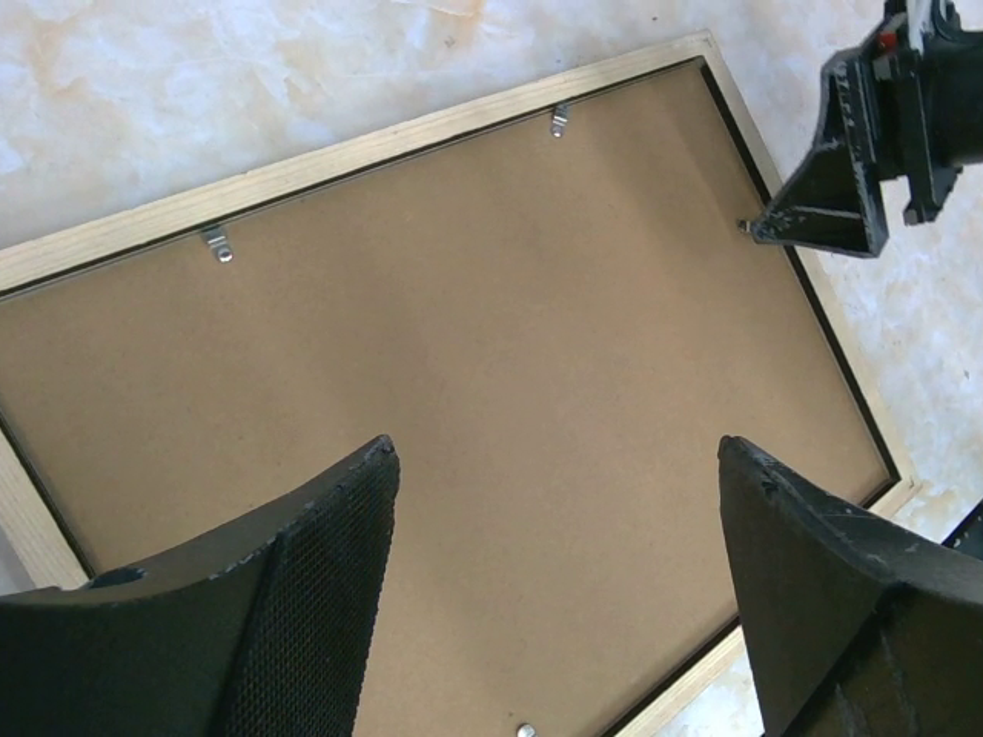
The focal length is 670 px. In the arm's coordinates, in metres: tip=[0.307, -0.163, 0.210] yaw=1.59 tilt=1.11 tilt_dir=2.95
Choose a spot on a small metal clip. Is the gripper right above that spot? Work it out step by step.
Small metal clip: pixel (215, 237)
Going straight down, the gripper lands at: (403, 481)
Offset right in the image ≈ -0.093 m
Offset up in the image ≈ 0.109 m
Image right, in the arm's axes = (cos(yaw), sin(yaw)) = (cos(1.59), sin(1.59)) = (-0.019, 1.000)
Image up, in the arm's axes = (-sin(yaw), cos(yaw)) = (-1.000, -0.019)
Move = offset right × image right + offset up × image up = -0.093 × (-0.019, 1.000) + 0.109 × (-1.000, -0.019) = (-0.107, -0.095) m
Target = tip + move = (0.307, -0.163) + (-0.107, -0.095) = (0.200, -0.258) m
Distance to move = √((-0.107)² + (-0.095)²) = 0.143 m
Lined up (within 0.02 m)? 0.143 ≥ 0.02, so no
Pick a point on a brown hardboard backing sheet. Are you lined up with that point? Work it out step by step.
Brown hardboard backing sheet: pixel (509, 303)
Going straight down, the gripper lands at: (403, 481)
Offset right in the image ≈ 0.051 m
Offset up in the image ≈ 0.095 m
Image right, in the arm's axes = (cos(yaw), sin(yaw)) = (cos(1.59), sin(1.59)) = (-0.019, 1.000)
Image up, in the arm's axes = (-sin(yaw), cos(yaw)) = (-1.000, -0.019)
Move = offset right × image right + offset up × image up = 0.051 × (-0.019, 1.000) + 0.095 × (-1.000, -0.019) = (-0.096, 0.049) m
Target = tip + move = (0.307, -0.163) + (-0.096, 0.049) = (0.211, -0.114) m
Distance to move = √((-0.096)² + 0.049²) = 0.108 m
Lined up (within 0.02 m)? 0.108 ≥ 0.02, so no
